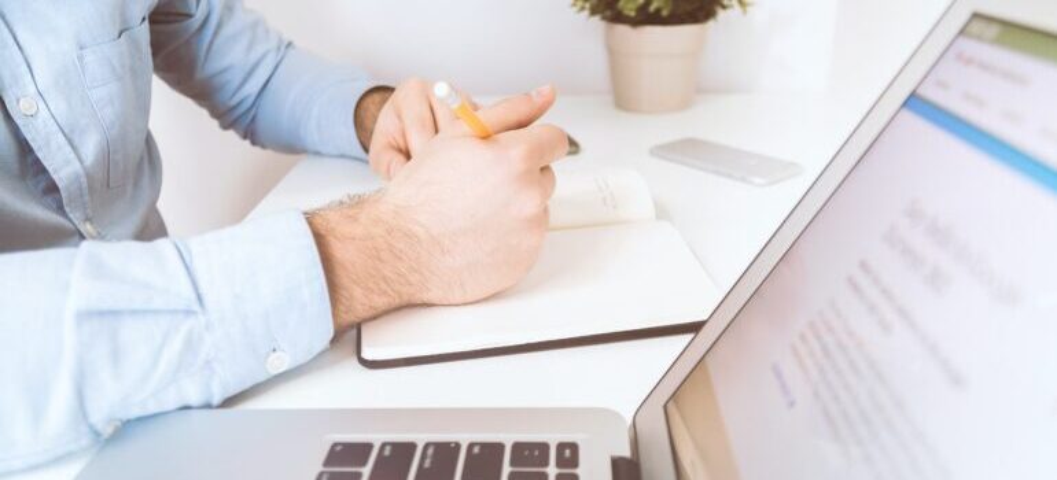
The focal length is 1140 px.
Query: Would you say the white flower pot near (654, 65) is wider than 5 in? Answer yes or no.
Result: No.
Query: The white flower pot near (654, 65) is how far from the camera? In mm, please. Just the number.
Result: 976
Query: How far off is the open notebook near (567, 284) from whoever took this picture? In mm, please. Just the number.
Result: 635
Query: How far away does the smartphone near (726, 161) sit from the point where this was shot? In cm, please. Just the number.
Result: 84
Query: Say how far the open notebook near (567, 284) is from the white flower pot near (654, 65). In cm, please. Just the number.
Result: 39
